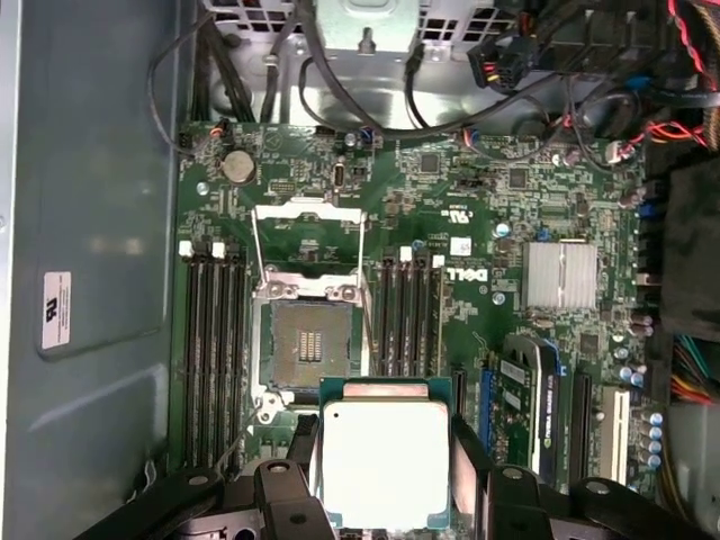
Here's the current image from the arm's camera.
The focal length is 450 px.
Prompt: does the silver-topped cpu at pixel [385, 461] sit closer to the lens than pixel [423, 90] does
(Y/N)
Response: Y.

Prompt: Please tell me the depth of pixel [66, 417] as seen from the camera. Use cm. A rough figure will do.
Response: 19

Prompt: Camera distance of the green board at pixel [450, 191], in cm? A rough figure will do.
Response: 29

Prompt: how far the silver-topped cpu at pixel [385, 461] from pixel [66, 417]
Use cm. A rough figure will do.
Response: 14

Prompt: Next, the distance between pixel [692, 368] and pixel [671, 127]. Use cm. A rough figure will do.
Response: 14

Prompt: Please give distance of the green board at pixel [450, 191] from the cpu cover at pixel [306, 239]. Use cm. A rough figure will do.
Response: 10

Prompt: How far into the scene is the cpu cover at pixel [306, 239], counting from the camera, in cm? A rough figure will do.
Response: 29

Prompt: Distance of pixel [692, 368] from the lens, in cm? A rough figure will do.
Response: 26

